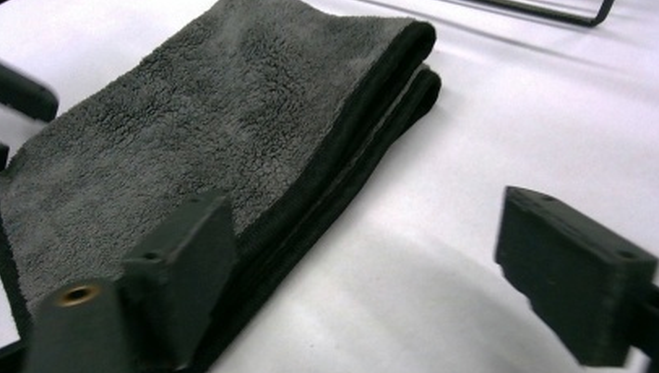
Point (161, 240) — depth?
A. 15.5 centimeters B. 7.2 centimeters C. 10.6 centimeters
B. 7.2 centimeters
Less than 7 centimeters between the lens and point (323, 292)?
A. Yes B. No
B. No
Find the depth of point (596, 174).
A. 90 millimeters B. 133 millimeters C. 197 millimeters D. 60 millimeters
B. 133 millimeters
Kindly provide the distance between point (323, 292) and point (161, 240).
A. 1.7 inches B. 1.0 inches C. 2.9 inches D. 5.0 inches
C. 2.9 inches
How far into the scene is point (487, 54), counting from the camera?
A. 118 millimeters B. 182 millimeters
B. 182 millimeters
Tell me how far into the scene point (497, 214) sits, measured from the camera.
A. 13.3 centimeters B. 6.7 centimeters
A. 13.3 centimeters
